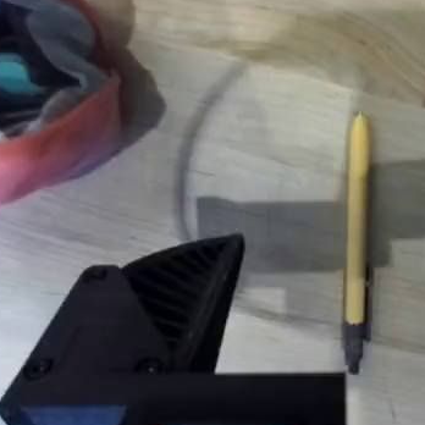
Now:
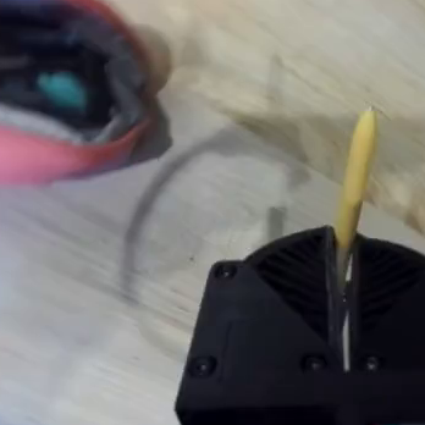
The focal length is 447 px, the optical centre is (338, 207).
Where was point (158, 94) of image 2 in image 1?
[128, 46]
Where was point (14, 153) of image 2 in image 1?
out of view
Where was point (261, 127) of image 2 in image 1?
[262, 50]
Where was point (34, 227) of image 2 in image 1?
[59, 240]
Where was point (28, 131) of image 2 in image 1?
out of view
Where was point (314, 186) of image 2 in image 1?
[351, 107]
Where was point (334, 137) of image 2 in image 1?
[359, 33]
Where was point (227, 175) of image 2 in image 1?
[240, 124]
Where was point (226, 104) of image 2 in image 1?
[210, 33]
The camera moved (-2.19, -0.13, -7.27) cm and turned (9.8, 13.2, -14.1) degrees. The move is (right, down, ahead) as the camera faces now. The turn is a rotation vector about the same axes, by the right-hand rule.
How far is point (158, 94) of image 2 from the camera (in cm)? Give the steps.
Same point in image 1: (128, 46)
Lens distortion: small
Without the rotation = (128, 46) rotated by (-9.8, -13.2, 14.1) degrees = (46, 50)
Parallax in x = 46 − 158 = -112 px
Pixels from centre = 46 − 338 = -292 px
Depth = (focal length × move right − pixels from centre × move ahead) ÷ parallax = (447 × (-2.19) − (-292) × (-7.27)) ÷ (-112) = (-978.93 − 2122.84) ÷ (-112) = -3101.77 ÷ (-112) = 27.7 cm
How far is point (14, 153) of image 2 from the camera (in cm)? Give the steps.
Same point in image 1: out of view, so can't triangulate
Depth ≈ 19.7 cm
